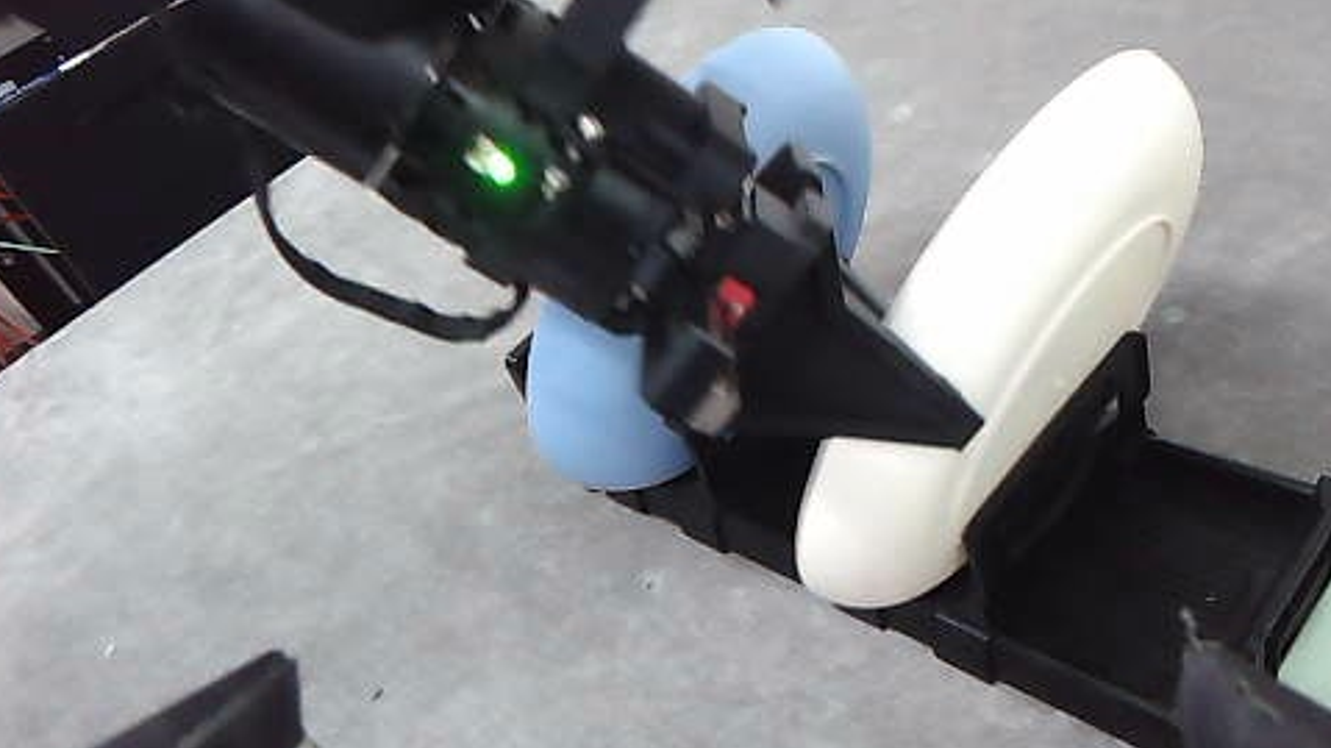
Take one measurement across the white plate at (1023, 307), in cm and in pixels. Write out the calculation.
Actual size ≈ 18.9 cm
Edges: (807, 588), (1185, 83)
Size in pixels = √((1185 - 807)² + (588 - 83)²) = 631 px
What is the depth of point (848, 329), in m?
0.33
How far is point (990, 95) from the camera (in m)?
0.72
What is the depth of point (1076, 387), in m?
0.42
